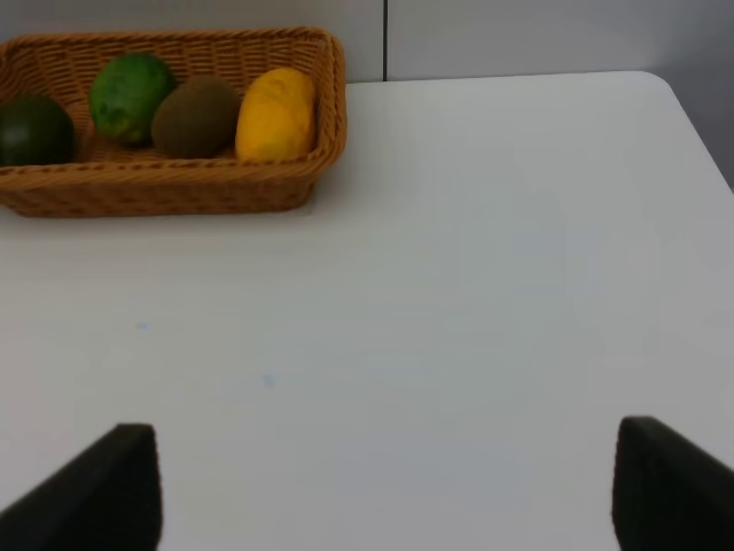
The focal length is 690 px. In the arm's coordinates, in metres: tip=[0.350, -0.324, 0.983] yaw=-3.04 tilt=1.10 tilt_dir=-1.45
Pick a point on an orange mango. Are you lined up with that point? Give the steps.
Orange mango: pixel (276, 113)
Where the gripper would land if it went straight down: below the picture
Gap right in the picture ≈ -0.076 m
Gap up in the picture ≈ 0.376 m
Picture right, in the arm's axes = (cos(yaw), sin(yaw)) = (cos(-3.04), sin(-3.04)) = (-0.995, -0.101)
Picture up, in the arm's axes = (-sin(yaw), cos(yaw)) = (0.101, -0.995)
Move = gap right × picture right + gap up × picture up = -0.076 × (-0.995, -0.101) + 0.376 × (0.101, -0.995) = (0.114, -0.366) m
Target = tip + move = (0.350, -0.324) + (0.114, -0.366) = (0.464, -0.690) m
Distance to move = √(0.114² + (-0.366)²) = 0.383 m
Lined up (within 0.02 m)? 0.383 ≥ 0.02, so no
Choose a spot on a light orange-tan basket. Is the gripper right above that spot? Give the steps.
Light orange-tan basket: pixel (162, 189)
Where the gripper would land if it went straight down: below the picture
Gap right in the picture ≈ -0.157 m
Gap up in the picture ≈ 0.318 m
Picture right, in the arm's axes = (cos(yaw), sin(yaw)) = (cos(-3.04), sin(-3.04)) = (-0.995, -0.101)
Picture up, in the arm's axes = (-sin(yaw), cos(yaw)) = (0.101, -0.995)
Move = gap right × picture right + gap up × picture up = -0.157 × (-0.995, -0.101) + 0.318 × (0.101, -0.995) = (0.188, -0.301) m
Target = tip + move = (0.350, -0.324) + (0.188, -0.301) = (0.538, -0.625) m
Distance to move = √(0.188² + (-0.301)²) = 0.355 m
Lined up (within 0.02 m)? 0.355 ≥ 0.02, so no
